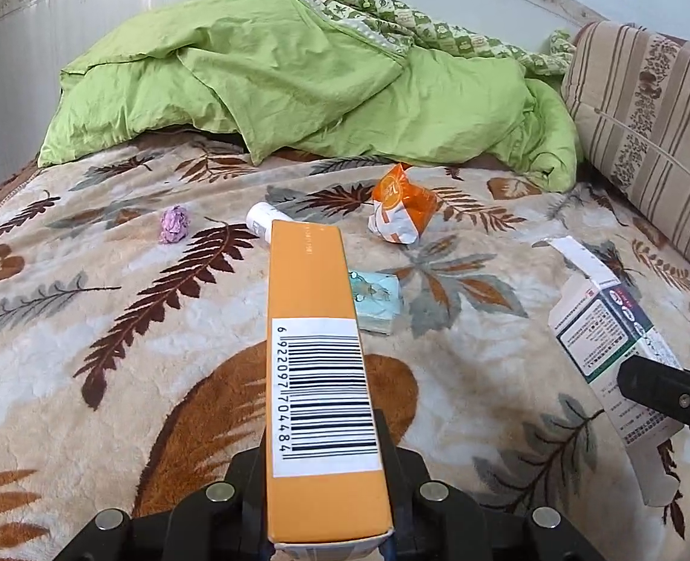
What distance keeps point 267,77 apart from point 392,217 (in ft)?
1.133

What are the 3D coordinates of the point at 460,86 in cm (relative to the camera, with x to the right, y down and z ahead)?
(22.6, -38.4, 63.1)

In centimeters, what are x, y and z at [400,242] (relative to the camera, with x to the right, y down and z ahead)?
(5.2, -3.6, 35.0)

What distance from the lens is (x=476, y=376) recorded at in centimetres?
22.0

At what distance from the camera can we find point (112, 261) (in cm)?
28.6

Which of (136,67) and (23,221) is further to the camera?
(136,67)

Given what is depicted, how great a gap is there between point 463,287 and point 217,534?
0.286 meters

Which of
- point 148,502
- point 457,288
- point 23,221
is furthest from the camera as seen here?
point 23,221

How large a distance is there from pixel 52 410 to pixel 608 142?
3.034 feet

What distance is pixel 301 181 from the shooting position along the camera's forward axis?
1.568ft

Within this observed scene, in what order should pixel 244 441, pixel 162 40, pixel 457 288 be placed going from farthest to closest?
1. pixel 162 40
2. pixel 457 288
3. pixel 244 441

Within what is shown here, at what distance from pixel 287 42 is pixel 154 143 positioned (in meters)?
0.282

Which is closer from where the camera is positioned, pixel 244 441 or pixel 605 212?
pixel 244 441

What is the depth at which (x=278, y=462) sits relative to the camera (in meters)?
0.067

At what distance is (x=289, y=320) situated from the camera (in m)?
0.096

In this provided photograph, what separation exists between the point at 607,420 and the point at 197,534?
0.809ft

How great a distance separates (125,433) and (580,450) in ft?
0.835

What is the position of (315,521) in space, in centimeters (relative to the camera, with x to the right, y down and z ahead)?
(-0.5, 4.5, 5.9)

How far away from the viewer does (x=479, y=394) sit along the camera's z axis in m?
0.206

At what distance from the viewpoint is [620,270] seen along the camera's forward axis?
0.386 meters

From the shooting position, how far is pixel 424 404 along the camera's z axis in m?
0.197

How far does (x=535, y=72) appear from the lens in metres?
0.717

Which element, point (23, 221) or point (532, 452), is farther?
point (23, 221)
